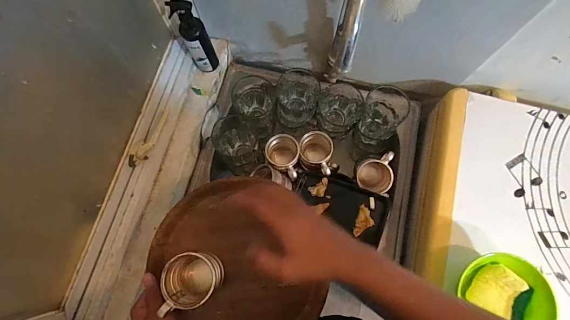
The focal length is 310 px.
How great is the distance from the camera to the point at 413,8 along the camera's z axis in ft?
1.446

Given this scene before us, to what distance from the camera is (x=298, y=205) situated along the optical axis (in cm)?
39.0

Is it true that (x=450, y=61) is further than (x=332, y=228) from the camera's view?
Yes

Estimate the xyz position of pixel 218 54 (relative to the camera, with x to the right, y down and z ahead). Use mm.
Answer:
(-154, -248, 729)

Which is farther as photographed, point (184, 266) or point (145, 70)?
point (145, 70)

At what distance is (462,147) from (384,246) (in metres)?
0.257

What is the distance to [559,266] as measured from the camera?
562mm

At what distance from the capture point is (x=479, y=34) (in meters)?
0.563

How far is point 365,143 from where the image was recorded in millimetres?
761

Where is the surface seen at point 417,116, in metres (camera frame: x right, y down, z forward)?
(0.315, -0.103, 0.741)

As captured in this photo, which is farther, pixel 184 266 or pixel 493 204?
pixel 493 204

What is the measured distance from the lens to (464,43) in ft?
1.952

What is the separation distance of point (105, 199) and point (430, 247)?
605 millimetres

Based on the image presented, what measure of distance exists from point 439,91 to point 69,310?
860 mm

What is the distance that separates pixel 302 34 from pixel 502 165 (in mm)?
478

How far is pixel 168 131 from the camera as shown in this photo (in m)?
0.669

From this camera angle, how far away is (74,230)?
0.518 meters

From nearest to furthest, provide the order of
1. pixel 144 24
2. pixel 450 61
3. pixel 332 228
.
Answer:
pixel 332 228
pixel 144 24
pixel 450 61

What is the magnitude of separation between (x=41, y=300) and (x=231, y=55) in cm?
61.8

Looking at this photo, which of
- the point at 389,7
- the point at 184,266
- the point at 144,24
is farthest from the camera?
the point at 144,24

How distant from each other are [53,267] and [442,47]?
0.798 m

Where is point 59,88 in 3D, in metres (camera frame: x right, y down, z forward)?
(-0.333, -0.105, 0.459)

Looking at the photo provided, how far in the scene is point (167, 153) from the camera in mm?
671
